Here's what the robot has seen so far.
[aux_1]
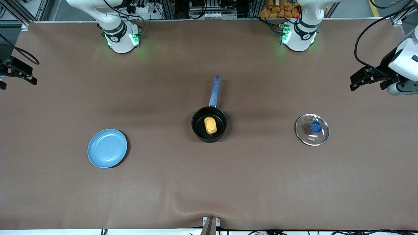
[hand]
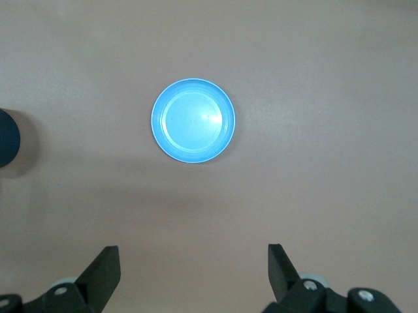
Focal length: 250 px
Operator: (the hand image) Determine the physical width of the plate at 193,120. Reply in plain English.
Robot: About 19.9 centimetres across.
